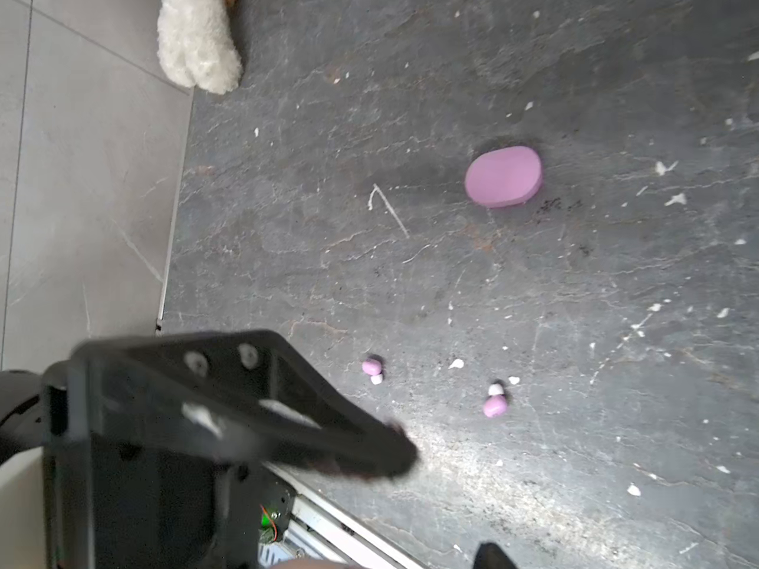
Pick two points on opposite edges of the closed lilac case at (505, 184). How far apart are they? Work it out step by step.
True span ≈ 4.6 cm
Opposite edges: (497, 149), (510, 206)
Span in pixels = √((510 - 497)² + (206 - 149)²) = 58 px
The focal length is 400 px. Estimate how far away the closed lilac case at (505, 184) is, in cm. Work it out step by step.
Depth = focal length · true span / span in pixels = 400 · 4.6 / 58 = 31.7 cm
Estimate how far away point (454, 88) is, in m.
0.370
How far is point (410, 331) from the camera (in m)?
0.401
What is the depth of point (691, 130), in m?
0.279
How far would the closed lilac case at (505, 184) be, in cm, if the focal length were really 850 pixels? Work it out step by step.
Depth = focal length · true span / span in pixels = 850 · 4.6 / 58 = 67.4 cm
